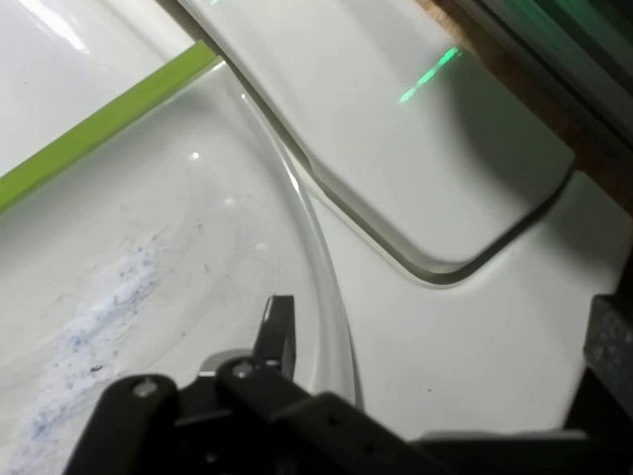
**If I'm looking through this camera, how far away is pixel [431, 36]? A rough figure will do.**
approx. 28 centimeters

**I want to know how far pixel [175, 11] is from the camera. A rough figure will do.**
approx. 24 centimeters

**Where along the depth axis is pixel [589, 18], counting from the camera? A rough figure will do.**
approx. 32 centimeters

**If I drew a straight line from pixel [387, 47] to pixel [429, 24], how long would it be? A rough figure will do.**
approx. 3 centimeters

